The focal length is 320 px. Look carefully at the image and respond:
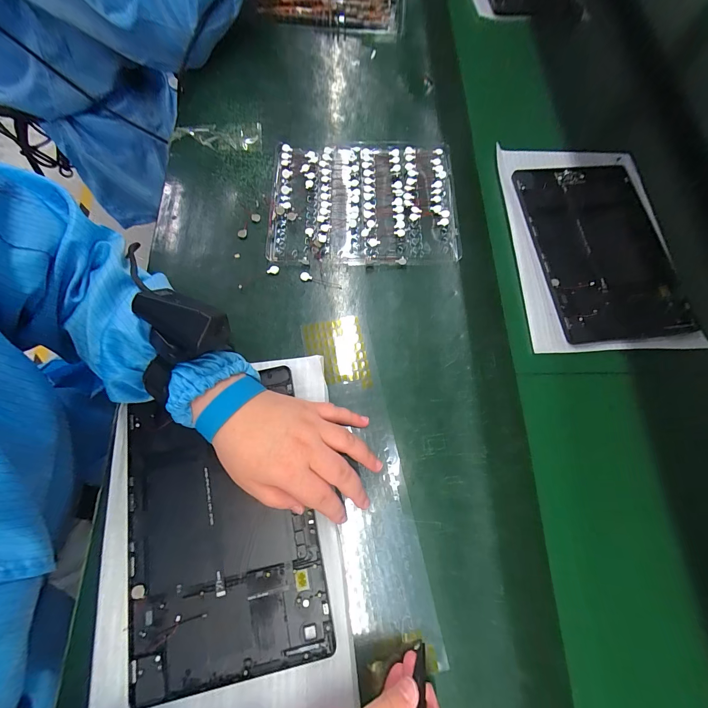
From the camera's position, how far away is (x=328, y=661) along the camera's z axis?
245mm

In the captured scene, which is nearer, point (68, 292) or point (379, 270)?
point (68, 292)

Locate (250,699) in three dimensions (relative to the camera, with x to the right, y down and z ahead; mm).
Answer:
(-77, 258, 238)

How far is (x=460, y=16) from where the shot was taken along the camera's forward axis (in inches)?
17.13

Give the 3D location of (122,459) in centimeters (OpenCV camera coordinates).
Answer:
(-21.1, 9.6, 29.1)

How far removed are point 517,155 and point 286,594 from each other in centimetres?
54.5

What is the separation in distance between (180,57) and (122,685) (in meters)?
0.677

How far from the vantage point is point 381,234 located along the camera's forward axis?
36.1 centimetres

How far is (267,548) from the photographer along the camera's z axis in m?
0.272

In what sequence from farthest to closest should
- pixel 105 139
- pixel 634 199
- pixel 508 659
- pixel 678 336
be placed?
1. pixel 105 139
2. pixel 634 199
3. pixel 678 336
4. pixel 508 659

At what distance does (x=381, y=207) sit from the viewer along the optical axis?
1.219ft

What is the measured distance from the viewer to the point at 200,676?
245 millimetres

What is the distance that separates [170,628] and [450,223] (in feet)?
1.507

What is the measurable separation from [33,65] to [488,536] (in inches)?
33.44

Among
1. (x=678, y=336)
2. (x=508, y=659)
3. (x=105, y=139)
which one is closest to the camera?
(x=508, y=659)

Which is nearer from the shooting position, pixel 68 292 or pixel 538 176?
pixel 68 292

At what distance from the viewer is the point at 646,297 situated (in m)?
0.358

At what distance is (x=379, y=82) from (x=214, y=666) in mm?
698

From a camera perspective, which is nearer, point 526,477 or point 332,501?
point 332,501

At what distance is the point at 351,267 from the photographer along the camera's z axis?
1.179 ft

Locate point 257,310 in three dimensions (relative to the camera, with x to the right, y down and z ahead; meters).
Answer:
(-0.105, -0.047, 0.345)

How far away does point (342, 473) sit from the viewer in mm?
258

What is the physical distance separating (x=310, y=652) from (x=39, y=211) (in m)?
0.400
